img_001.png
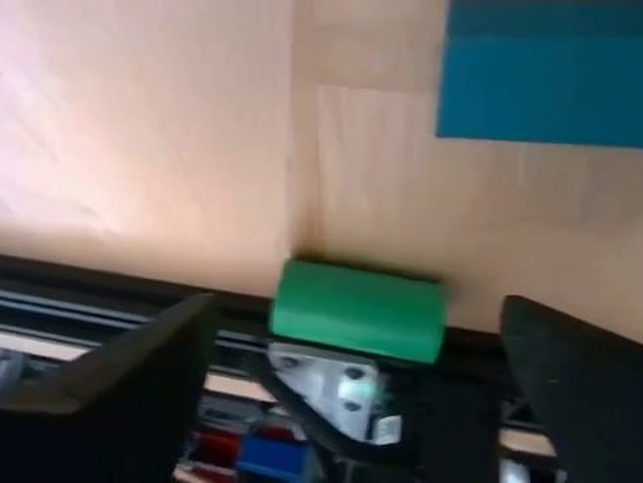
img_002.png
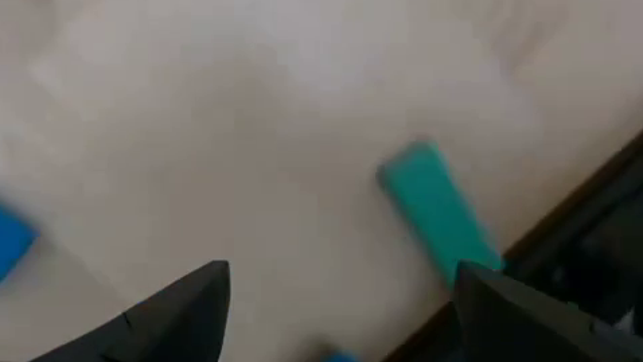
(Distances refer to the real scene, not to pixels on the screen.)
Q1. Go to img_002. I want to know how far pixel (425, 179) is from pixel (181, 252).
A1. Close to 0.107 metres.

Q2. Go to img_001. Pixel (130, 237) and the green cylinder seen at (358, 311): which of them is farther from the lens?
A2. The more distant is pixel (130, 237).

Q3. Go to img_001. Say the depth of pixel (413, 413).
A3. 0.170 metres from the camera.

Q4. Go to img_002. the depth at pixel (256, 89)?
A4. Around 0.173 metres.

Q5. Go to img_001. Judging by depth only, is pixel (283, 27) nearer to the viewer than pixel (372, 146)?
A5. Yes.

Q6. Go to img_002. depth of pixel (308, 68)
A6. It's 0.174 metres away.

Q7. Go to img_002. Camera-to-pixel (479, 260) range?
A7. It's roughly 0.192 metres from the lens.

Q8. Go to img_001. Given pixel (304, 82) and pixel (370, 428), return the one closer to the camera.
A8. Should be pixel (304, 82).

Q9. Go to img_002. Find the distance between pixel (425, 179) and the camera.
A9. Estimated at 0.179 metres.

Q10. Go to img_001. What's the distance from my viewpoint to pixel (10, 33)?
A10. 0.112 metres from the camera.

